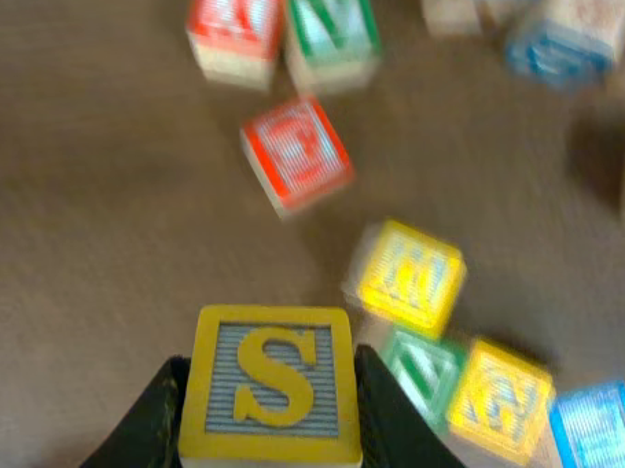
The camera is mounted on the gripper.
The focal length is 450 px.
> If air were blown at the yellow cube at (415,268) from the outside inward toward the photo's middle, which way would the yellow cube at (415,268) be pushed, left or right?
Left.
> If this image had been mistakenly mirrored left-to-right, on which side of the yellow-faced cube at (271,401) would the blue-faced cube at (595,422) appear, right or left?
Left.
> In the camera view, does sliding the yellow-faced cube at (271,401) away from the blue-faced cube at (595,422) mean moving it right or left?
Left.
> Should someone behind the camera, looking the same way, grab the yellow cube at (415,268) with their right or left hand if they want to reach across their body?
Left.
